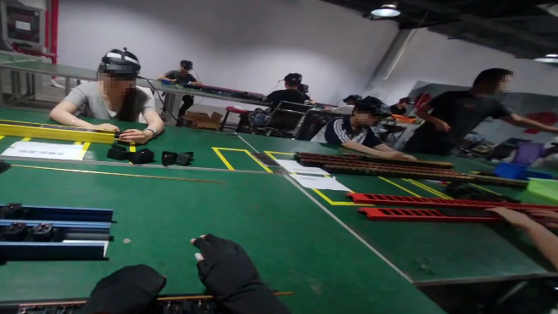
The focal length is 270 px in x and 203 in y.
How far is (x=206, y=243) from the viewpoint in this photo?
41.9 cm

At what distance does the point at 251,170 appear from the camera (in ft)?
3.601

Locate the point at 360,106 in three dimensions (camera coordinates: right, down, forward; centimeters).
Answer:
(57.5, -51.6, 222.9)

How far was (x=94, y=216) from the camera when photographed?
49.5cm

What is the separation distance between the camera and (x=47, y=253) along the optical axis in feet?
1.226

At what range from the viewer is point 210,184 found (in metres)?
0.895

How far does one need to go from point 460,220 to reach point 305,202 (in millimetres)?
626

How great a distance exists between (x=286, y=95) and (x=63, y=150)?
330.8cm

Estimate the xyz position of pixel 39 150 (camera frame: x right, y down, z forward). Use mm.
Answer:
(-796, -25, 712)

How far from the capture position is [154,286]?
0.332 m

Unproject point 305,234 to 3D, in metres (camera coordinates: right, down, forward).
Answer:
(0.058, 0.263, 0.743)

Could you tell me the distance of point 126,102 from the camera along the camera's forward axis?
129.1 cm

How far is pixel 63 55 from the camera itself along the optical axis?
4.857 m

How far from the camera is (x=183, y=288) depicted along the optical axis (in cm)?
44.2

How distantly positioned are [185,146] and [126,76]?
23.66 inches

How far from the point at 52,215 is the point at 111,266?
18.4 cm

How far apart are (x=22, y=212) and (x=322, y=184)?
39.31 inches
